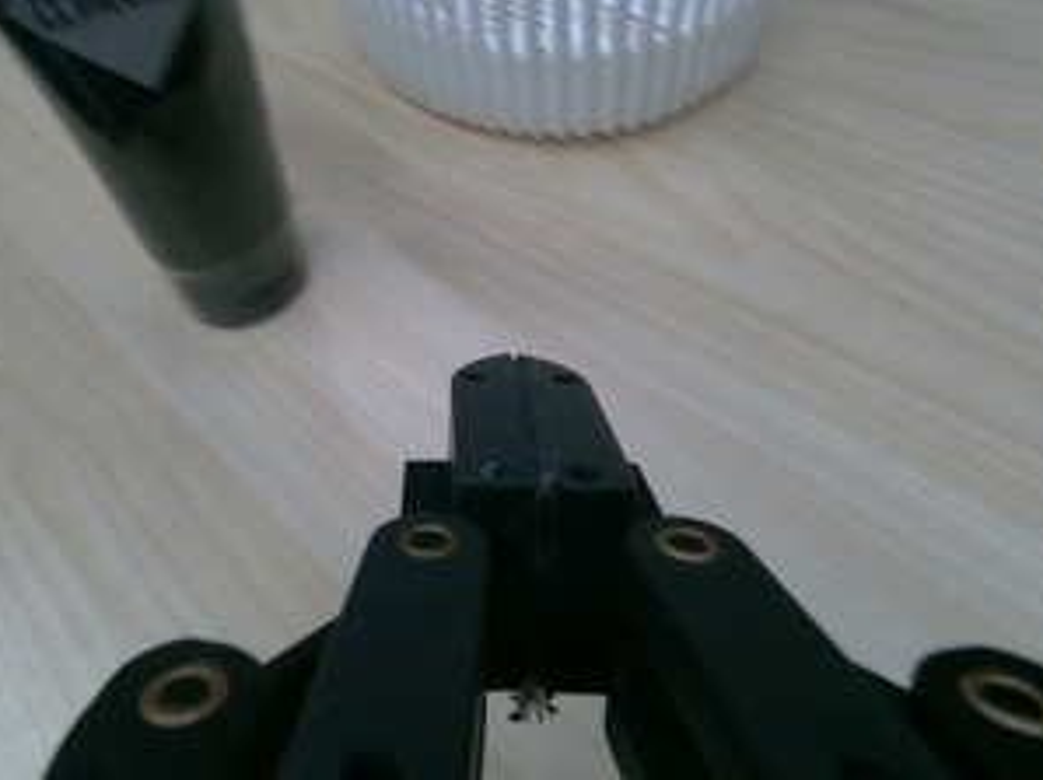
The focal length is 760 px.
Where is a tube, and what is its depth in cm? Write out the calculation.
Location: (155, 134)
Edge pixels: (79, 145), (245, 28)
Size in the image = sqrt((245 - 79)**2 + (145 - 28)**2) = 203 px
Physical size ~ 4.3 cm
Distance = focal length * physical size / size in the image = 760 * 4.3 / 203 = 16.1 cm
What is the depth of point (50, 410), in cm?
19.7
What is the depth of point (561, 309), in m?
0.20
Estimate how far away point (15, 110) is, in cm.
28.7
